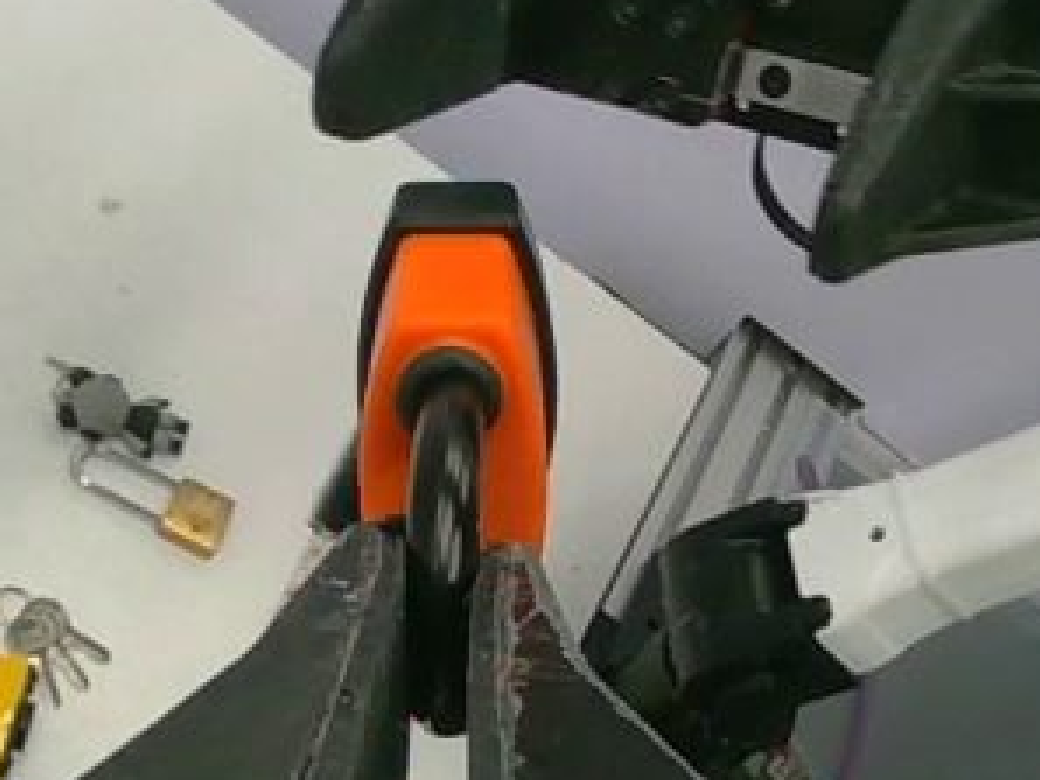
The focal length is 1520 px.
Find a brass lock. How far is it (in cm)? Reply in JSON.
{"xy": [190, 522], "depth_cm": 66.9}
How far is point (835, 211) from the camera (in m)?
0.188
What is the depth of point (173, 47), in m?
0.855
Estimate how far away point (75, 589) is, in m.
0.635
